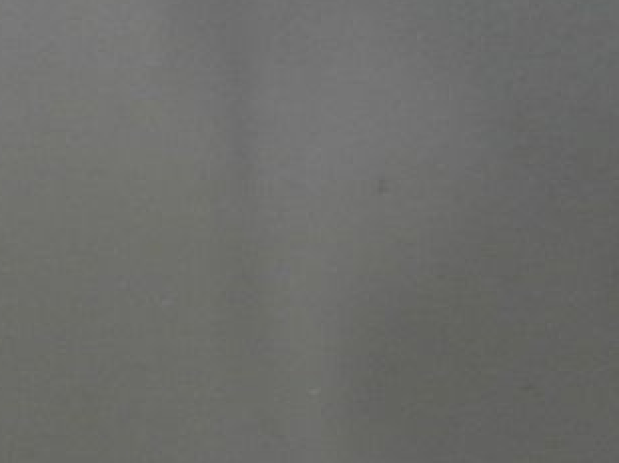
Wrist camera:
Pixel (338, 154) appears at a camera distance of 298 mm.
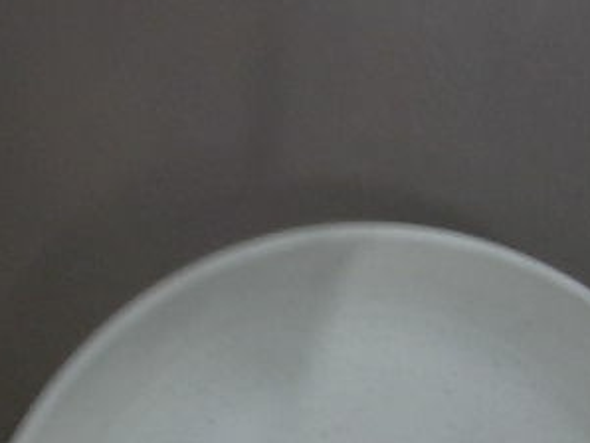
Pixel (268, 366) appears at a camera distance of 234 mm.
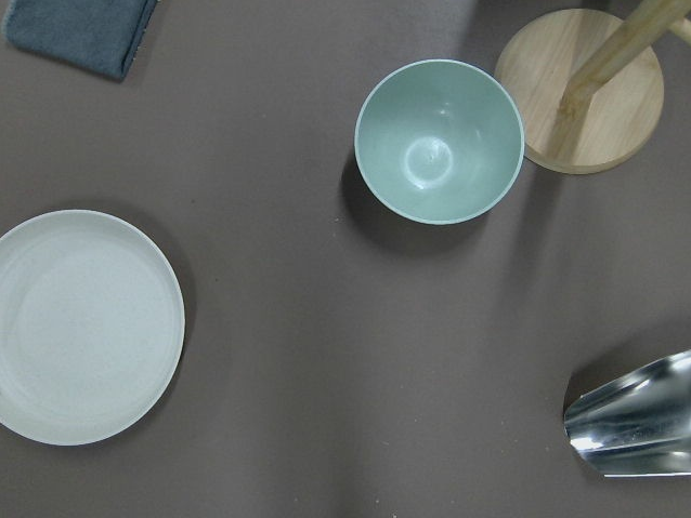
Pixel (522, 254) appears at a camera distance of 442 mm.
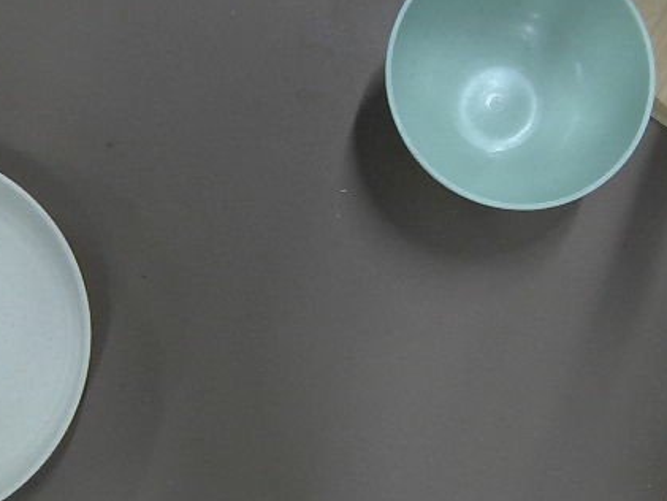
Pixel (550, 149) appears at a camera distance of 399 mm.
